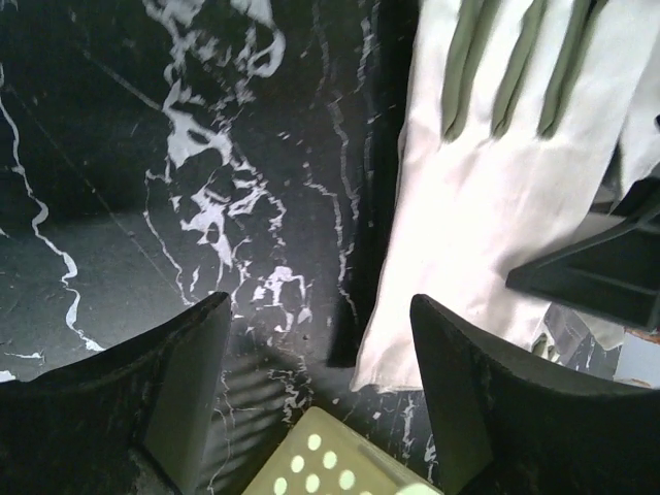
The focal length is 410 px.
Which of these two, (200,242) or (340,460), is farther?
(340,460)

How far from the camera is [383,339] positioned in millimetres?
253

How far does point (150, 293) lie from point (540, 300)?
0.24 m

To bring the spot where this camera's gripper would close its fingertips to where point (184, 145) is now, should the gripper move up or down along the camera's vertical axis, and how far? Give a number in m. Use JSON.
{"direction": "up", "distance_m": 0.063}

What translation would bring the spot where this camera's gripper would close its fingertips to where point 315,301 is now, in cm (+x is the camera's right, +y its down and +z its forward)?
(-0.3, 1.0, 8.4)

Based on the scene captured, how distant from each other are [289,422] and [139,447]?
0.598ft

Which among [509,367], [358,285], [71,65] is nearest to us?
[509,367]

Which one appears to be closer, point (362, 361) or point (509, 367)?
point (509, 367)

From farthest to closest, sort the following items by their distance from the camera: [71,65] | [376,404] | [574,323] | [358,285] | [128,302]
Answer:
[574,323] > [376,404] > [358,285] > [128,302] > [71,65]

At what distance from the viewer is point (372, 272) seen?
25.4cm

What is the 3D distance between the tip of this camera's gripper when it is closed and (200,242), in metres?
0.07

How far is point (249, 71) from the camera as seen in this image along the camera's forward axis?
17.6cm

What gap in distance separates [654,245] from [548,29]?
0.467 ft

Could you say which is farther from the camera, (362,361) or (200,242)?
(362,361)

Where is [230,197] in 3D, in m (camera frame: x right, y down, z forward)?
(-0.042, -0.025, 0.187)

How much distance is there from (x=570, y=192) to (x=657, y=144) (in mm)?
296

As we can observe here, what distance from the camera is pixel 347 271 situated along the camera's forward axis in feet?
0.79

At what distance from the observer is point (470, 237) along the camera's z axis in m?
0.25

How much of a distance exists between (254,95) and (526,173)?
0.542 ft

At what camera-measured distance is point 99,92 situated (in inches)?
5.78

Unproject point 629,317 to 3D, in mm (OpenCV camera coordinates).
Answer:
(183, 39, 237)

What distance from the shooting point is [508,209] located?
0.816 ft

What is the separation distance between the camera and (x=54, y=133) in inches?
5.60

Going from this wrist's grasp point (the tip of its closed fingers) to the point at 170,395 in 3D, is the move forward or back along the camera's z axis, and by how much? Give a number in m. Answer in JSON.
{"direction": "back", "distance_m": 0.057}

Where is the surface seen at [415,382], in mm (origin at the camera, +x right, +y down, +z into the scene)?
(64, 90, 279)

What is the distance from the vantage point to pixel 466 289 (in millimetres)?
268

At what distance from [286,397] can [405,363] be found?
3.26 inches
